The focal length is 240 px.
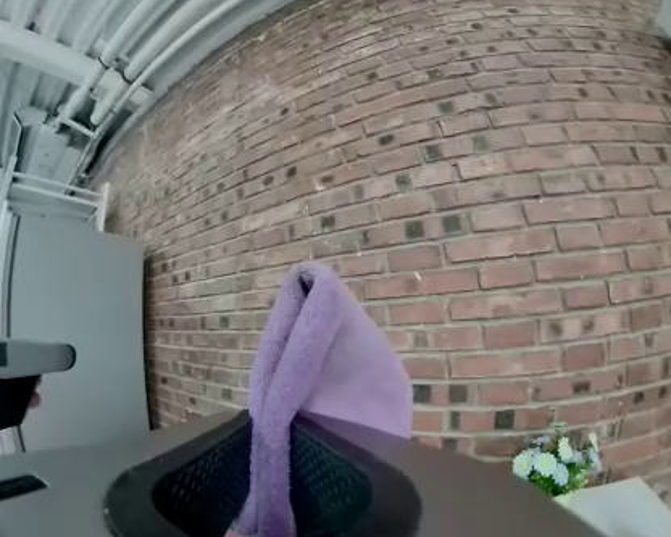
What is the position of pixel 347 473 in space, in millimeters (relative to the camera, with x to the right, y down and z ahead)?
(7, 61, 61)

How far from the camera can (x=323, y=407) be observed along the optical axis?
0.10 metres

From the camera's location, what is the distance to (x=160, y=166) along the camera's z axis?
942 millimetres

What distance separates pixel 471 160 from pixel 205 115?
101.1 cm

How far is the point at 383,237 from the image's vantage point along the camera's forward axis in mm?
572

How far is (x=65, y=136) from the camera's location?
0.98 metres

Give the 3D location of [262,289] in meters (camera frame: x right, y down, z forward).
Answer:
(-0.204, 0.058, 0.657)

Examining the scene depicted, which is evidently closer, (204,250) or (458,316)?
(458,316)

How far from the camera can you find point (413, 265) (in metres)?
0.54

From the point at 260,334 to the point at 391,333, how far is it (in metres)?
0.35

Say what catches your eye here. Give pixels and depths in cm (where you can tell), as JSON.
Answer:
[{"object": "cloth", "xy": [312, 382], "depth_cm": 9.4}, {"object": "flowers", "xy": [557, 462]}]

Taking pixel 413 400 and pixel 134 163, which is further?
pixel 134 163

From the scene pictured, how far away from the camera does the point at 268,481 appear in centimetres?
8.1

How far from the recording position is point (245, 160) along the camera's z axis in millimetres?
745

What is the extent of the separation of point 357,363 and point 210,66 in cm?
148.4

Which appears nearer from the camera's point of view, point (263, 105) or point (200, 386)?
point (200, 386)

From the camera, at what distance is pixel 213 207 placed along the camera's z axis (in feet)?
2.52

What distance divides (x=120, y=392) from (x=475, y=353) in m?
1.09
